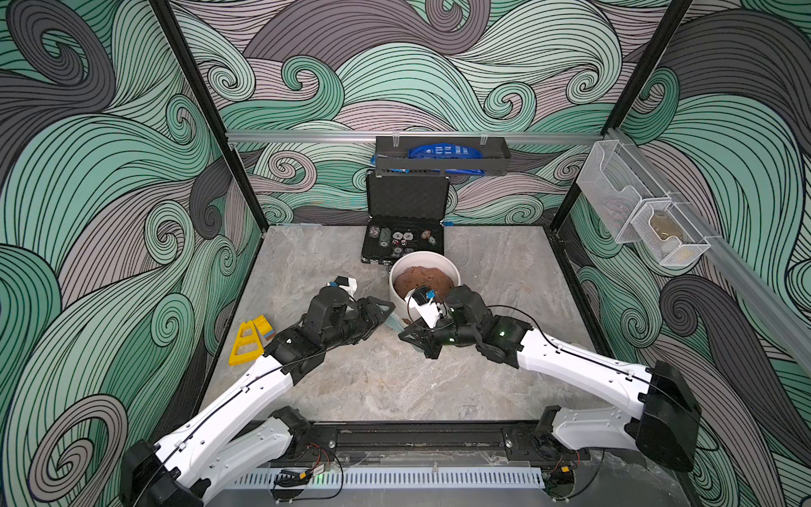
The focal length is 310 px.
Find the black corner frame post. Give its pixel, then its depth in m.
(256, 212), 1.195 m
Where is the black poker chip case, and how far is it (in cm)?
(406, 211), 117.9 cm
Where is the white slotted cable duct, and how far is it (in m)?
(393, 477), 0.710 m
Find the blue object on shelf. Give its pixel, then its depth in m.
(415, 152), 0.949 m
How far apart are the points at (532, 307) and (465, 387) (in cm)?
35.8
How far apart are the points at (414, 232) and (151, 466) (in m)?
0.950
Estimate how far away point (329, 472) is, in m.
0.701
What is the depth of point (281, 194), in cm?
116.4
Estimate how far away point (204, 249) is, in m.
0.897
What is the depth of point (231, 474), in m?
0.504
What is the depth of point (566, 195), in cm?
116.1
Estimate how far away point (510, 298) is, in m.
1.025
